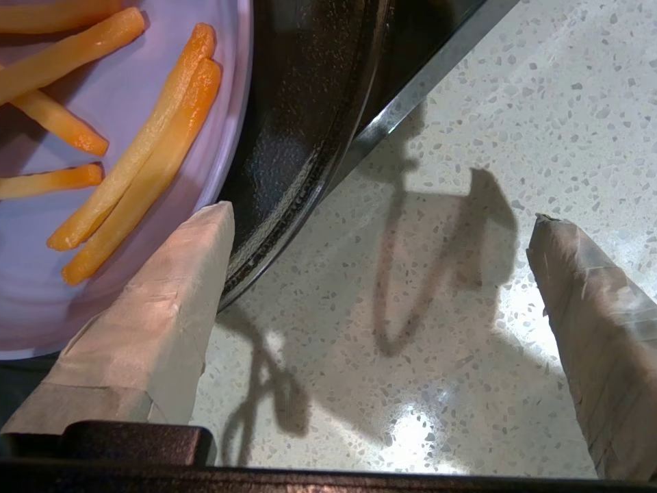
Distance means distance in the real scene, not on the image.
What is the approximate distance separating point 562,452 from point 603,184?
0.362 feet

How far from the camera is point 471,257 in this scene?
180 millimetres

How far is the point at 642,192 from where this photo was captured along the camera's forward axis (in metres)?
0.167

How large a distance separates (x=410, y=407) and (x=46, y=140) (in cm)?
18.1

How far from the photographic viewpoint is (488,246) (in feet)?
0.587

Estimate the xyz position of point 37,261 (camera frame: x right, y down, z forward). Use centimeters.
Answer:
(-11.1, 0.6, 17.0)

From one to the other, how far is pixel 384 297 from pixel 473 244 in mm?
44

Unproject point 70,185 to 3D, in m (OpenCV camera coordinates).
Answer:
(-0.094, -0.022, 0.162)

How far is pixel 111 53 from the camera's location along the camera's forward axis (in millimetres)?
159

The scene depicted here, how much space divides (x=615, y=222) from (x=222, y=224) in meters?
0.152

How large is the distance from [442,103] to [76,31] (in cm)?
14.1

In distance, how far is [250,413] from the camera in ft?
0.698

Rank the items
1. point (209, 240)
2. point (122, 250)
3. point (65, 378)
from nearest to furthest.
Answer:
point (65, 378) → point (209, 240) → point (122, 250)

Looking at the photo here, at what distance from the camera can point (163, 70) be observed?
155mm

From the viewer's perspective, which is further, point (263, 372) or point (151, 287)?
point (263, 372)

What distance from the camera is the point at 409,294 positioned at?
0.616 ft

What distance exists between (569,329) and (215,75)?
0.128m

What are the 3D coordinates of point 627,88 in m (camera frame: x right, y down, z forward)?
(0.116, -0.061, 0.165)

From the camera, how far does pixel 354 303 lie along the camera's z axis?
194 millimetres

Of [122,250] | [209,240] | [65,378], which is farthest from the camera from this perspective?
[122,250]

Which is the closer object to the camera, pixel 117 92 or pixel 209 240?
pixel 209 240

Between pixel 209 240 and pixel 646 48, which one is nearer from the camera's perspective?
pixel 209 240

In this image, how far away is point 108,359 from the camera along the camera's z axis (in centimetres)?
7.5
